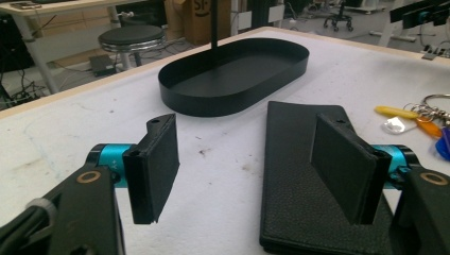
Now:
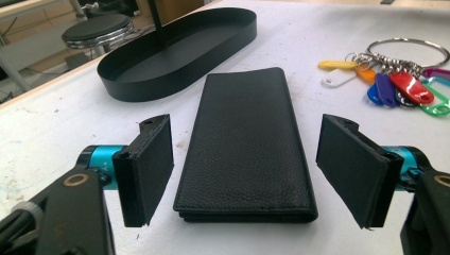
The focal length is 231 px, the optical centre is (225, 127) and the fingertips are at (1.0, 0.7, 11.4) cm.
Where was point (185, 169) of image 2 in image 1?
[265, 196]
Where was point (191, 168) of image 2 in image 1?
[272, 196]
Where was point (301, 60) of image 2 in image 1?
[356, 101]
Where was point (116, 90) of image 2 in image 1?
[172, 101]
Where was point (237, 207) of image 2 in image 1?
[328, 246]
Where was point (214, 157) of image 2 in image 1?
[293, 188]
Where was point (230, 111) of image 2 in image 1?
[299, 142]
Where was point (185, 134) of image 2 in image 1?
[249, 157]
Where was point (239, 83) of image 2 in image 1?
[302, 115]
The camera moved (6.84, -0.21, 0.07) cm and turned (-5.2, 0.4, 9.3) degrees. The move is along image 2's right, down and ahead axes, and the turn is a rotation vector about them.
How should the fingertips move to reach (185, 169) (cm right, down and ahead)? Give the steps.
In image 1: (265, 196)
Lens distortion: small
Corrected for the turn = (265, 196) rotated by (5.2, -0.4, -9.3) degrees = (271, 167)
Shift in x = 271 - 185 = 86 px
Pixels from centre = 271 - 225 = 46 px
Depth = (focal length * move right - pixels from centre * move ahead) / shift = (231 * 6.84 - 46 * 0.07) / 86 = (1580.04 - 3.22) / 86 = 1576.82 / 86 = 18.3 cm
Right of the camera = (x - centre x) * depth / focal length = (185 - 225) * 18.3 / 231 = -3.2 cm
Down from the camera = (y - centre y) * depth / focal length = (169 - 127) * 18.3 / 231 = 3.3 cm
From the fingertips = (right, down, depth) - fingertips = (-3.2, 3.3, 18.3) - (1.0, 0.7, 11.4) = (-4.2, 2.6, 6.9) cm
Between the fingers? no
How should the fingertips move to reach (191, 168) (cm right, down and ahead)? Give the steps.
In image 1: (272, 196)
Lens distortion: small
Corrected for the turn = (272, 196) rotated by (5.2, -0.4, -9.3) degrees = (278, 166)
Shift in x = 278 - 191 = 87 px
Pixels from centre = 278 - 225 = 53 px
Depth = (focal length * move right - pixels from centre * move ahead) / shift = (231 * 6.84 - 53 * 0.07) / 87 = (1580.04 - 3.71) / 87 = 1576.33 / 87 = 18.1 cm
Right of the camera = (x - centre x) * depth / focal length = (191 - 225) * 18.1 / 231 = -2.7 cm
Down from the camera = (y - centre y) * depth / focal length = (168 - 127) * 18.1 / 231 = 3.2 cm
From the fingertips = (right, down, depth) - fingertips = (-2.7, 3.2, 18.1) - (1.0, 0.7, 11.4) = (-3.7, 2.5, 6.7) cm
Between the fingers? no
